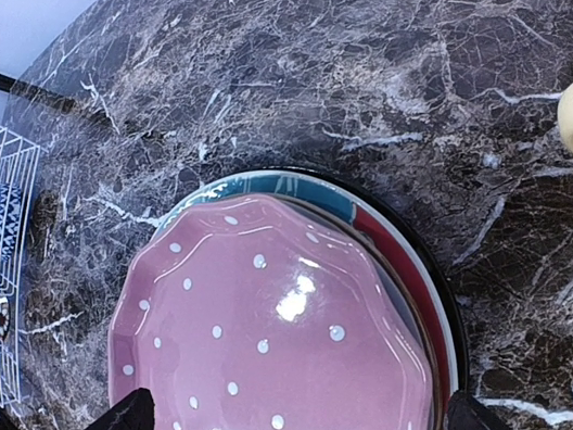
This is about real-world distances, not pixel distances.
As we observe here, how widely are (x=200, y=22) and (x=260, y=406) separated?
1.028ft

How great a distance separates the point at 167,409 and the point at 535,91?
26.9 cm

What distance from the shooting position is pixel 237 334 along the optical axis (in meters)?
0.172

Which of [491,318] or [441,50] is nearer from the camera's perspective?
[491,318]

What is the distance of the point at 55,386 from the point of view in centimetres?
36.7

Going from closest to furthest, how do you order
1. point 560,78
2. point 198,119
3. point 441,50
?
point 560,78 → point 441,50 → point 198,119

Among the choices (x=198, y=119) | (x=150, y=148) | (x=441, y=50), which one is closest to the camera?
(x=441, y=50)

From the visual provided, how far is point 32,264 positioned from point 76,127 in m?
0.202

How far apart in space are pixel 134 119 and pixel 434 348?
1.060ft

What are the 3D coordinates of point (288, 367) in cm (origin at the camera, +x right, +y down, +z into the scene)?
(0.0, 6.6, 15.3)

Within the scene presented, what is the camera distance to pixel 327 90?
224 mm

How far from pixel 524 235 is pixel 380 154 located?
0.088 metres

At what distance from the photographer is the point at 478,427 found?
7.1cm

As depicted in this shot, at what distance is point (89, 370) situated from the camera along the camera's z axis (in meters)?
0.324

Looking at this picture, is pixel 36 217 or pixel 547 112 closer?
pixel 547 112

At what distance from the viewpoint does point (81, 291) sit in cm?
34.4

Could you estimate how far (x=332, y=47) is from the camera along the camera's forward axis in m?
0.226

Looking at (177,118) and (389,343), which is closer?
(389,343)

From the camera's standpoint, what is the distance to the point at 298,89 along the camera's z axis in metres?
0.235

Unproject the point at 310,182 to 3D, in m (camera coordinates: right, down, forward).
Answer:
(0.012, -0.015, 0.176)

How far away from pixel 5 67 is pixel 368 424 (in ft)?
3.210

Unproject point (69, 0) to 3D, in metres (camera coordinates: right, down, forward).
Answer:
(-0.377, -0.373, 0.498)

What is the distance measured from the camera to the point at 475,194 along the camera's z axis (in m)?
0.168
